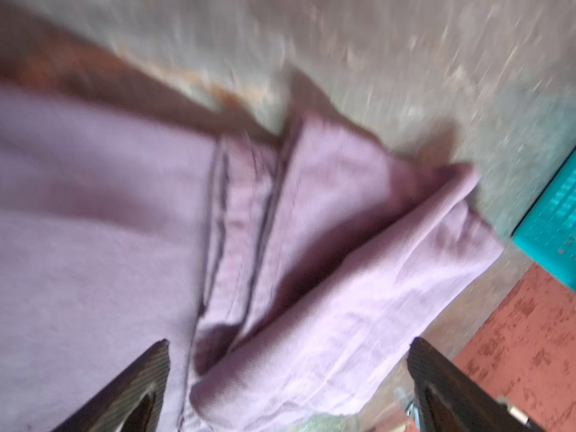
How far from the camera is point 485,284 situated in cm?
44.5

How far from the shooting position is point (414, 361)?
0.297 feet

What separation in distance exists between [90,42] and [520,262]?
0.689 metres

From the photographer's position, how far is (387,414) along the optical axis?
544mm

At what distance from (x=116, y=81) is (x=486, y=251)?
301 millimetres

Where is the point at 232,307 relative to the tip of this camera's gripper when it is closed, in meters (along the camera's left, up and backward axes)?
(0.034, -0.002, -0.056)

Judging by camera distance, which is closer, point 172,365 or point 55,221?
point 55,221

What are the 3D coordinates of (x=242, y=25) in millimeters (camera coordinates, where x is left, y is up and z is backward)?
(18, 72, -97)

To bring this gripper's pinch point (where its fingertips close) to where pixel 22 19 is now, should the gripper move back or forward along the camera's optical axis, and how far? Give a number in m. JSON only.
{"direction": "back", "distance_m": 0.022}

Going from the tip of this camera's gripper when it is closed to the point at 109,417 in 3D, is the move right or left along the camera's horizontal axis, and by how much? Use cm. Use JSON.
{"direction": "left", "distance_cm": 4.7}

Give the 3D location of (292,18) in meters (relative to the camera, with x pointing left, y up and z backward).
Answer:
(-0.002, 0.080, -0.105)

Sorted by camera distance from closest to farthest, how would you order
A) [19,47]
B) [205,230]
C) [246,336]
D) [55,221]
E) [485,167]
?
1. [19,47]
2. [55,221]
3. [205,230]
4. [246,336]
5. [485,167]

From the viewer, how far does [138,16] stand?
83 millimetres

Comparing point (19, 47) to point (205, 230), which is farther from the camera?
point (205, 230)

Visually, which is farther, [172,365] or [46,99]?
[172,365]

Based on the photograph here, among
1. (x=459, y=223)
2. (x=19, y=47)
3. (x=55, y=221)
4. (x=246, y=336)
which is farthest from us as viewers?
(x=459, y=223)

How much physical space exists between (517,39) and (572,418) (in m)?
0.749

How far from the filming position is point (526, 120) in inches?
9.50

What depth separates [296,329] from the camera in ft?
0.485

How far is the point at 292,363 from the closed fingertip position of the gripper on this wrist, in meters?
0.074

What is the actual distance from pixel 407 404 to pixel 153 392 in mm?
718

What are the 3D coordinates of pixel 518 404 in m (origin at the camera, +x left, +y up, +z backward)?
(-0.545, -0.416, -0.570)

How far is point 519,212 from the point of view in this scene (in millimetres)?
353

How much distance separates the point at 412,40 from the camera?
13.8 cm

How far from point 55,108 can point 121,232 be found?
0.049 meters

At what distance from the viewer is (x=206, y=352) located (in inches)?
6.28

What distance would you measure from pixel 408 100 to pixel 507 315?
0.737 meters
